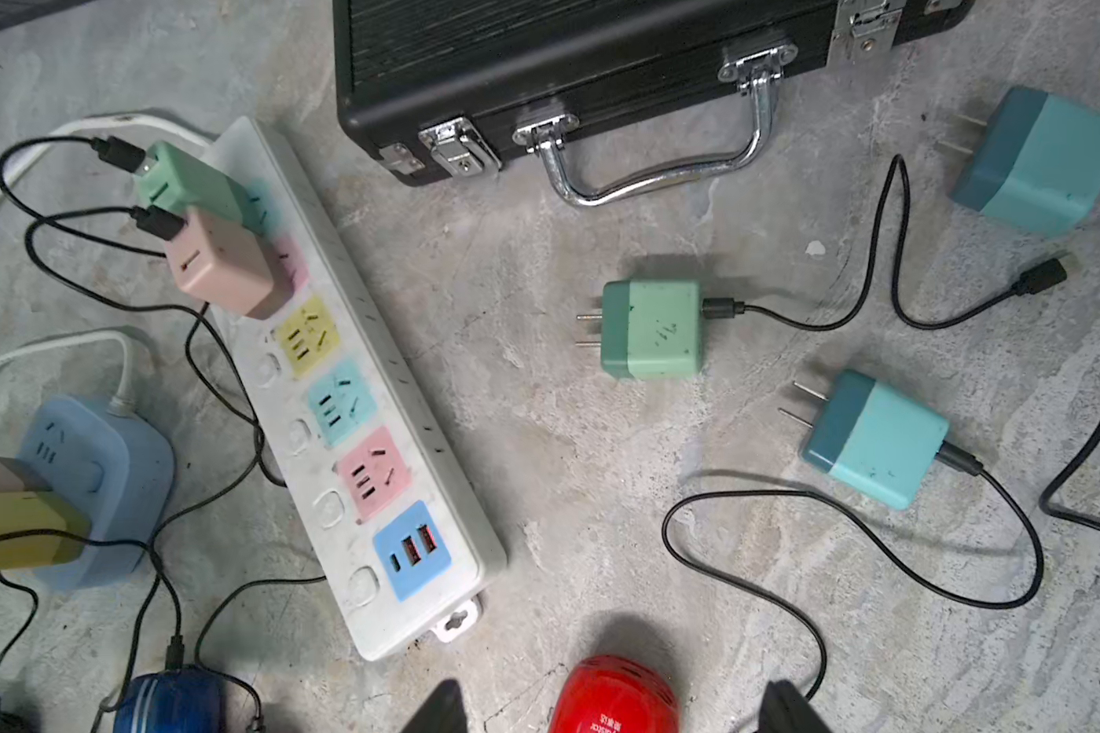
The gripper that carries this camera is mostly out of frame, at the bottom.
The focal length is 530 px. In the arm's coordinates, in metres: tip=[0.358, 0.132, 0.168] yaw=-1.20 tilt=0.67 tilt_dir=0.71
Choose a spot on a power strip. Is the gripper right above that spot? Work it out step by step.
Power strip: at (410, 551)
Where the gripper would land: (693, 584)
Error right in the image: about -0.134 m
Error up in the image: about 0.012 m
Image right, in the arm's axes = (cos(yaw), sin(yaw)) = (cos(-1.20), sin(-1.20)) = (0.362, -0.932)
Image up, in the arm's axes = (-sin(yaw), cos(yaw)) = (0.932, 0.362)
Move = error right * image right + error up * image up = -0.134 * (0.362, -0.932) + 0.012 * (0.932, 0.362) = (-0.037, 0.129) m
Goal = tip + move = (0.358, 0.132) + (-0.037, 0.129) = (0.321, 0.261) m
Length of the move = sqrt((-0.037)^2 + 0.129^2) = 0.134 m
Lined up (within 0.02 m)? 0.134 >= 0.02, so no
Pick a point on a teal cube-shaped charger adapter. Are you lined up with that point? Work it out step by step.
Teal cube-shaped charger adapter: at (876, 437)
Where the gripper would land: (693, 584)
Error right in the image: about 0.077 m
Error up in the image: about 0.061 m
Image right, in the arm's axes = (cos(yaw), sin(yaw)) = (cos(-1.20), sin(-1.20)) = (0.362, -0.932)
Image up, in the arm's axes = (-sin(yaw), cos(yaw)) = (0.932, 0.362)
Move = error right * image right + error up * image up = 0.077 * (0.362, -0.932) + 0.061 * (0.932, 0.362) = (0.085, -0.050) m
Goal = tip + move = (0.358, 0.132) + (0.085, -0.050) = (0.443, 0.082) m
Length of the move = sqrt(0.085^2 + (-0.050)^2) = 0.099 m
Lined up (within 0.02 m)? 0.099 >= 0.02, so no
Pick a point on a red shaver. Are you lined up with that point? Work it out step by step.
Red shaver: at (614, 725)
Where the gripper would land: (693, 584)
Error right in the image: about -0.031 m
Error up in the image: about -0.051 m
Image right, in the arm's axes = (cos(yaw), sin(yaw)) = (cos(-1.20), sin(-1.20)) = (0.362, -0.932)
Image up, in the arm's axes = (-sin(yaw), cos(yaw)) = (0.932, 0.362)
Move = error right * image right + error up * image up = -0.031 * (0.362, -0.932) + (-0.051) * (0.932, 0.362) = (-0.059, 0.010) m
Goal = tip + move = (0.358, 0.132) + (-0.059, 0.010) = (0.299, 0.142) m
Length of the move = sqrt((-0.059)^2 + 0.010^2) = 0.060 m
Lined up (within 0.02 m)? 0.060 >= 0.02, so no
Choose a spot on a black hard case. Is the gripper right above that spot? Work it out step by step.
Black hard case: at (473, 31)
Where the gripper would land: (693, 584)
Error right in the image: about -0.092 m
Error up in the image: about 0.236 m
Image right, in the arm's axes = (cos(yaw), sin(yaw)) = (cos(-1.20), sin(-1.20)) = (0.362, -0.932)
Image up, in the arm's axes = (-sin(yaw), cos(yaw)) = (0.932, 0.362)
Move = error right * image right + error up * image up = -0.092 * (0.362, -0.932) + 0.236 * (0.932, 0.362) = (0.187, 0.171) m
Goal = tip + move = (0.358, 0.132) + (0.187, 0.171) = (0.545, 0.303) m
Length of the move = sqrt(0.187^2 + 0.171^2) = 0.253 m
Lined up (within 0.02 m)? 0.253 >= 0.02, so no
